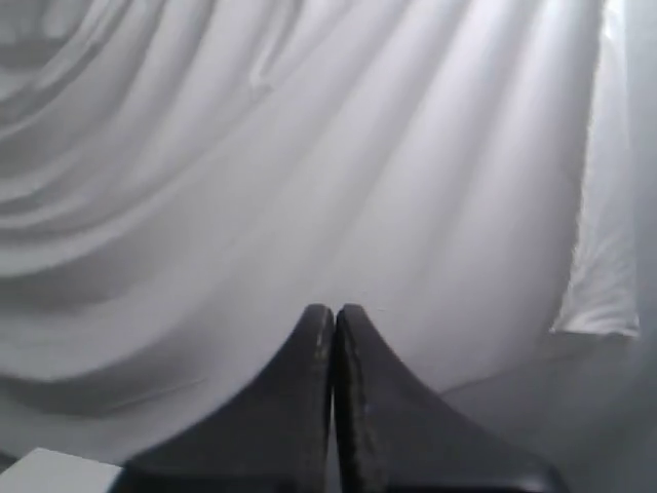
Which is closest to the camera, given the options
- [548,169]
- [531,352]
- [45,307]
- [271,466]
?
[271,466]

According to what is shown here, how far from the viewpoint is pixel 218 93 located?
841 millimetres

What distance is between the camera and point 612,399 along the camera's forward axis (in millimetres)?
851

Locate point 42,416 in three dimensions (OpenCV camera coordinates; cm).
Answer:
(-62.1, 42.3, 111.5)

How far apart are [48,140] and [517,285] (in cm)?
86.2

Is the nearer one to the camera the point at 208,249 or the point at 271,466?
the point at 271,466

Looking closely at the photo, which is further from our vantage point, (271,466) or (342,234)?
(342,234)

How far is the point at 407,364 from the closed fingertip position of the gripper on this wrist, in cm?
84.7

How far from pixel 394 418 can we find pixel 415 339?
2.831 ft

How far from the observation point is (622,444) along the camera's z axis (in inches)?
34.15

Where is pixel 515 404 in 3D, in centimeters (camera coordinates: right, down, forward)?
(33.9, 32.6, 91.6)

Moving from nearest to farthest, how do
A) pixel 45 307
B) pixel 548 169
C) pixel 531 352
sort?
pixel 548 169 < pixel 531 352 < pixel 45 307

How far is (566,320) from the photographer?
758 millimetres

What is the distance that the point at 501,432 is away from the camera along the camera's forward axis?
94.1 centimetres

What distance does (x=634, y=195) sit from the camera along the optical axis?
2.278ft

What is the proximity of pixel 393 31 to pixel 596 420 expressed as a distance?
728 mm

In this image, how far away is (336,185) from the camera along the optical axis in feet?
2.767

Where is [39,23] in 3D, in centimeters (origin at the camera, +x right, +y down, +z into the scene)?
(-49.2, -34.1, 87.2)

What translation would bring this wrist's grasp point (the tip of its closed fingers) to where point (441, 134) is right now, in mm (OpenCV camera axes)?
(173, -168, 650)

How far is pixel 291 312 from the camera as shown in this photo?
0.931 metres

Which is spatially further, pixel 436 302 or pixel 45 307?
pixel 45 307

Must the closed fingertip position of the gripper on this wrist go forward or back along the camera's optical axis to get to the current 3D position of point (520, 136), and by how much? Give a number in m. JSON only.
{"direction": "forward", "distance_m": 0.615}

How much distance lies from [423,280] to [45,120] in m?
0.735

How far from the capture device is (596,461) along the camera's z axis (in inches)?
35.18

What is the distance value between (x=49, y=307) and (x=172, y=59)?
56.8 centimetres

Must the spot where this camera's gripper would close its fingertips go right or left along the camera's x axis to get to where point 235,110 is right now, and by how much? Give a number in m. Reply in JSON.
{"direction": "left", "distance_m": 0.156}

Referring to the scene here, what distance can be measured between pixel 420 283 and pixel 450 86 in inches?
12.74
